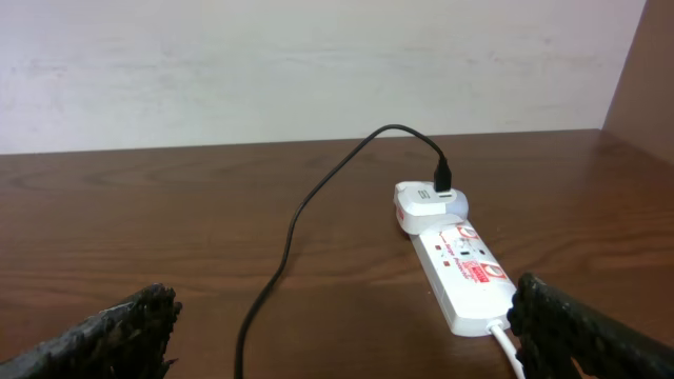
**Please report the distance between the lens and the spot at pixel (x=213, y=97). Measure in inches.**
22.3 inches

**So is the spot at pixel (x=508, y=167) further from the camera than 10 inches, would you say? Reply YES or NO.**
YES

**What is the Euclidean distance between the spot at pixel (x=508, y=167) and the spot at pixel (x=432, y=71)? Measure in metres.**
0.203 metres

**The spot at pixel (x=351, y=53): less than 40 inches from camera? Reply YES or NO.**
YES

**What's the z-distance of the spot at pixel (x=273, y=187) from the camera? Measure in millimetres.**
476 millimetres

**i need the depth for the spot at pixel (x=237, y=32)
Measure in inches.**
20.4 inches

